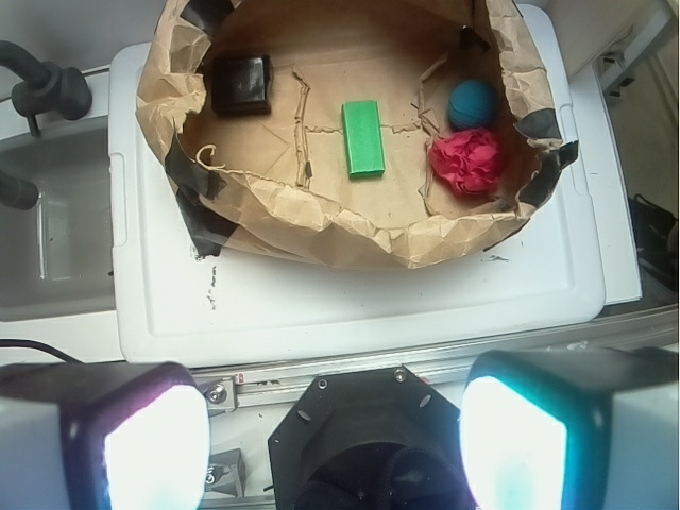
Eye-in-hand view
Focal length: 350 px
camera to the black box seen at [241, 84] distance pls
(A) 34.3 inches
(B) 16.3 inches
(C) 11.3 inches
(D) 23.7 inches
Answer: C
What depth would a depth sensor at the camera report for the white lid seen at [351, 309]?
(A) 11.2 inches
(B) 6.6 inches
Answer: A
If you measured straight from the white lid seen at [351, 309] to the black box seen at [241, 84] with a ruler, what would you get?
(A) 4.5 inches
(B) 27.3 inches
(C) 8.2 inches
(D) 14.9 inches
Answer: C
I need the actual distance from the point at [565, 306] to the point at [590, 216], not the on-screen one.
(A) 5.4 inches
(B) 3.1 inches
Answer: B
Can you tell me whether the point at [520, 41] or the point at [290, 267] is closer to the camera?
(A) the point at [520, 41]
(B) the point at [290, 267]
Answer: A
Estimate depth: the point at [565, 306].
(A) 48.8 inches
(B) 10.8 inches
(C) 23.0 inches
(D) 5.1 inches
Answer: B
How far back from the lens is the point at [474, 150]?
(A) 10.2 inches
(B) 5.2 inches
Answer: A
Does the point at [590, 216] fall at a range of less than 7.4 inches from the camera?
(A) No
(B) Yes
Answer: A
